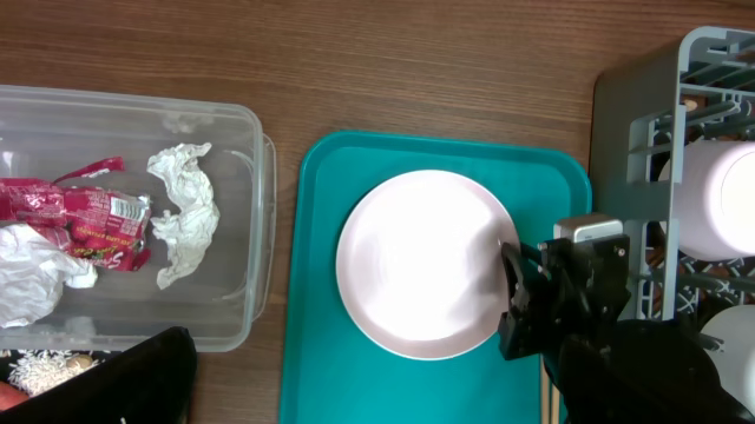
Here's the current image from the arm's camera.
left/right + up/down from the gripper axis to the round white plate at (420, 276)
right: 43 millimetres, down: 158 millimetres
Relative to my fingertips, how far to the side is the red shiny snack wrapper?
left: 265 millimetres
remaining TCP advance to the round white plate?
253 millimetres
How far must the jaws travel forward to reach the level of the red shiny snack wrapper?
240 millimetres
